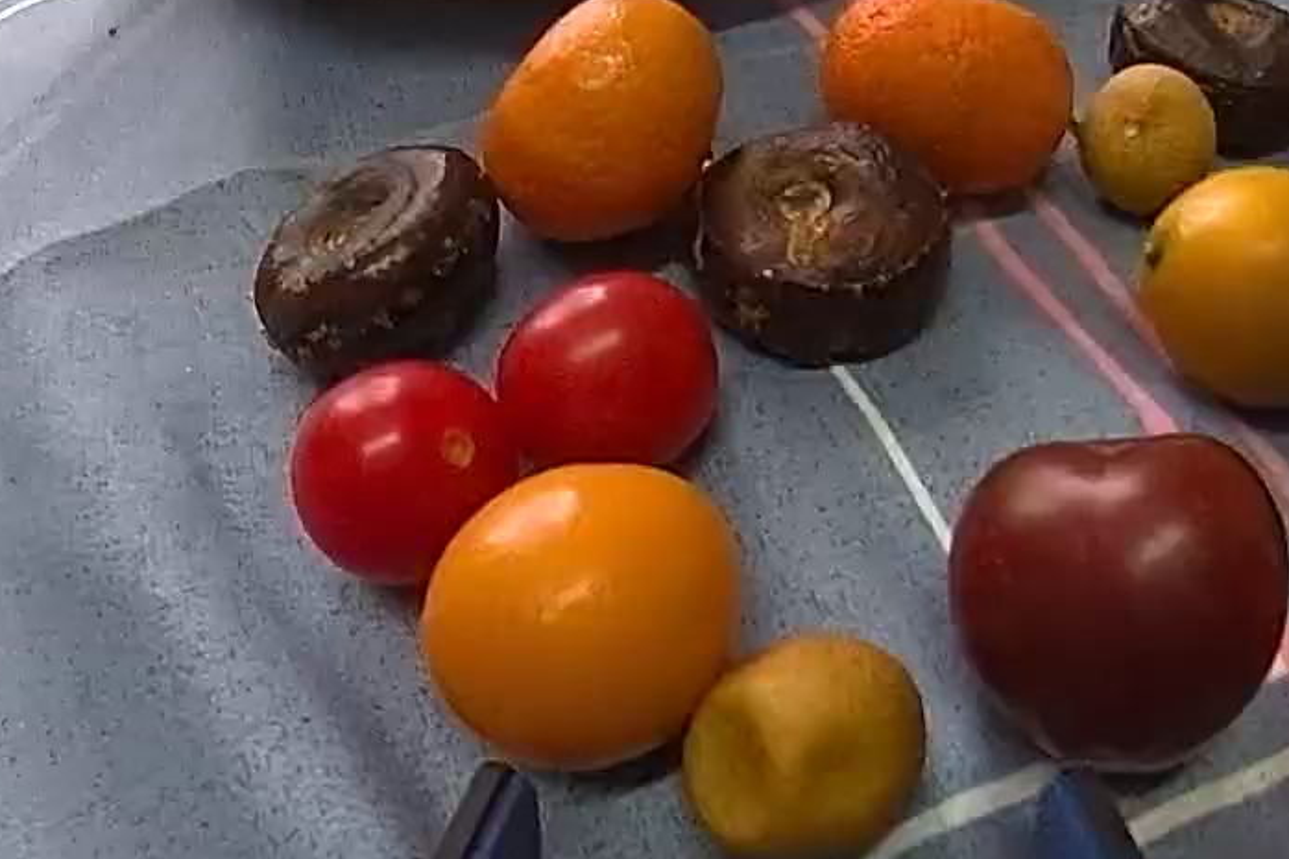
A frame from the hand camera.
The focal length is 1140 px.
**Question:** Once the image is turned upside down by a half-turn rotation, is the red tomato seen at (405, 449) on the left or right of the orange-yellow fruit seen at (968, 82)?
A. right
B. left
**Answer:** A

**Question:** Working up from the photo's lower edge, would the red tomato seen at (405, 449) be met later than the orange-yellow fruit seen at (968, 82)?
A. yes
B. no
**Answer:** B

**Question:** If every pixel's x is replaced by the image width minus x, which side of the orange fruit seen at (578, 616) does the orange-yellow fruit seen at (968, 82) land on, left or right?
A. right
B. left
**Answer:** B

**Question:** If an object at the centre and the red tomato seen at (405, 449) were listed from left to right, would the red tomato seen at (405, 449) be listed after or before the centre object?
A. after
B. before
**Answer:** B

